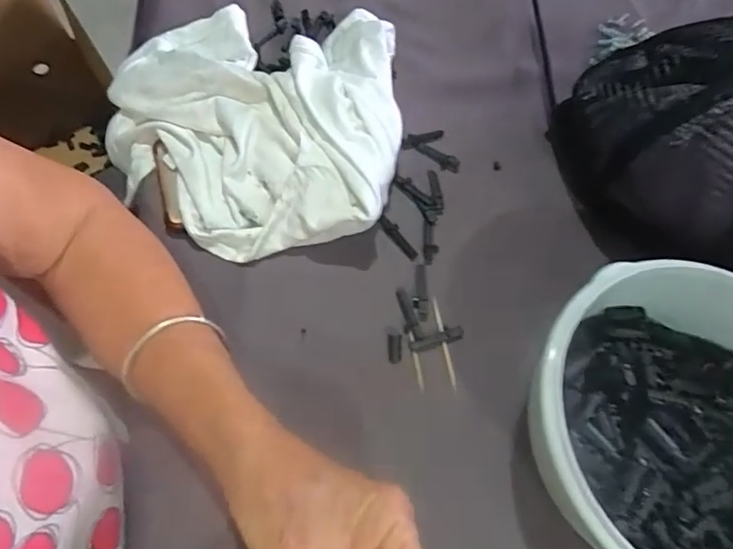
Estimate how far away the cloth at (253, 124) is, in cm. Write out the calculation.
Edges: (105, 133), (403, 133)
Physical size ≈ 21.7 cm
Size in the image = 403 − 105 = 298 px
Focal length ≈ 550 px
Distance from the camera = focal length × physical size / size in the image = 550 × 21.7 / 298 = 40.1 cm
